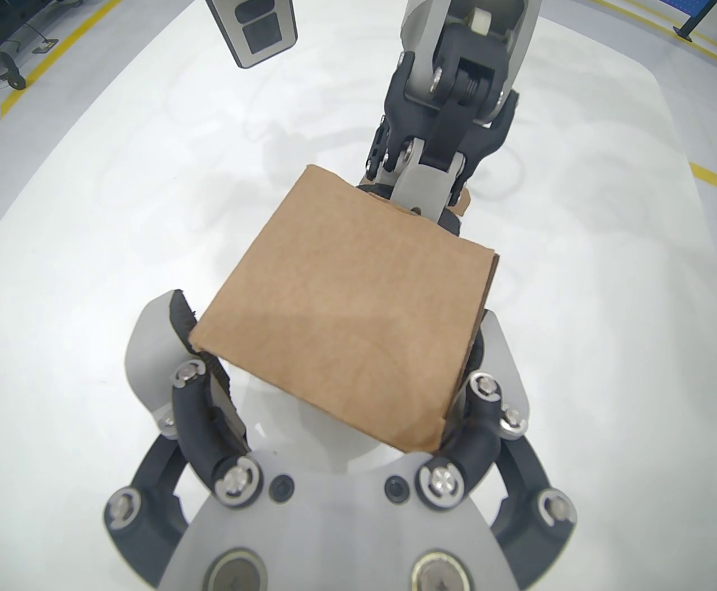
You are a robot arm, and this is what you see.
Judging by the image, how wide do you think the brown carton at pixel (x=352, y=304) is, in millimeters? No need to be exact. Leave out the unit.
84
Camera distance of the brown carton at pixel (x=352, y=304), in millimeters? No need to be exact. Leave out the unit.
89
